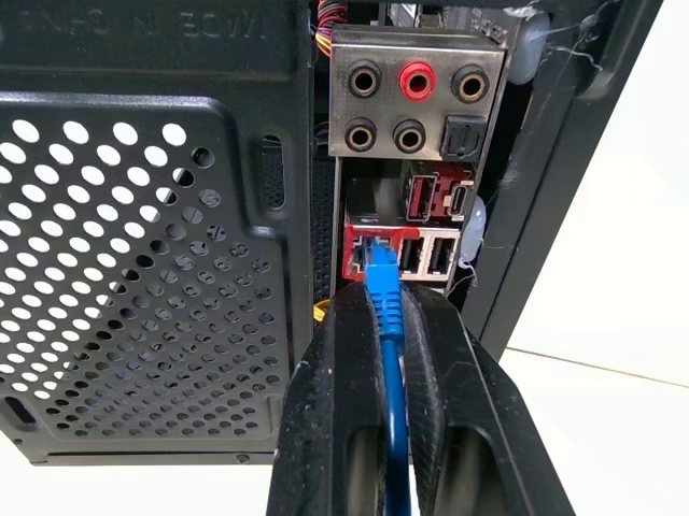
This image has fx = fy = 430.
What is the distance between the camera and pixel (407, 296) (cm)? The distance between the lens and pixel (407, 296) is 8.8 cm.
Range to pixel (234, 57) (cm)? Pixel (234, 57) lies at roughly 8.6 cm from the camera.
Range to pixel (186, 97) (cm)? Pixel (186, 97) lies at roughly 9.1 cm from the camera.
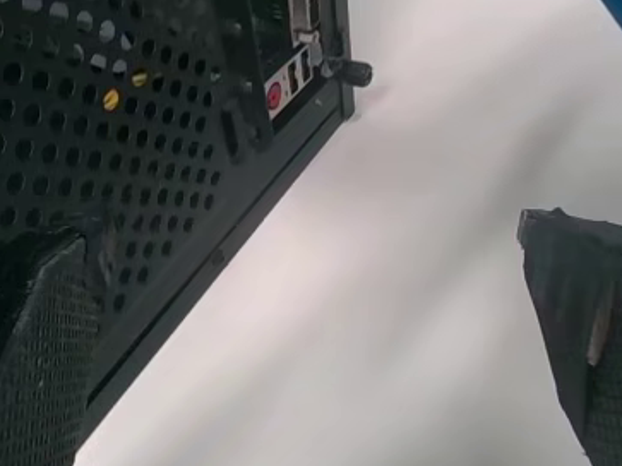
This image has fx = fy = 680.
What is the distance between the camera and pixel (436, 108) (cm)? The distance between the lens and pixel (436, 108) is 28.1 cm.
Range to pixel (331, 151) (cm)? Pixel (331, 151) lies at roughly 27.1 cm from the camera.
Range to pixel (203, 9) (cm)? Pixel (203, 9) lies at roughly 18.0 cm from the camera.
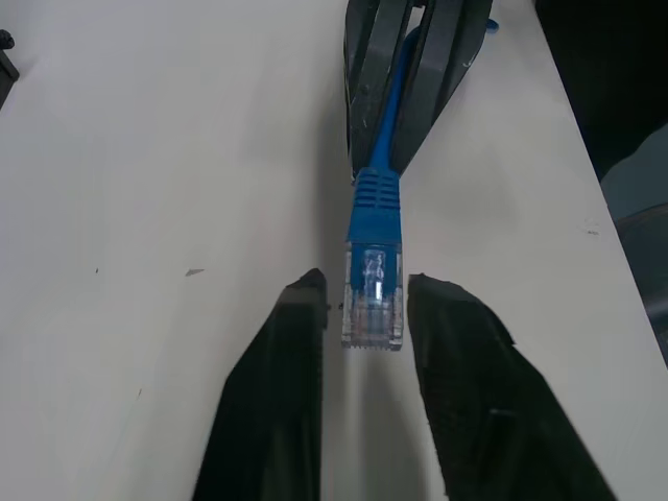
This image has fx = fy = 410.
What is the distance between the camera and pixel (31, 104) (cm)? The distance between the lens and pixel (31, 104) is 22.5 cm.
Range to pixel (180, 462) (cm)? Pixel (180, 462) lies at roughly 12.1 cm from the camera.
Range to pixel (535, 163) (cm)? Pixel (535, 163) lies at roughly 19.0 cm from the camera.
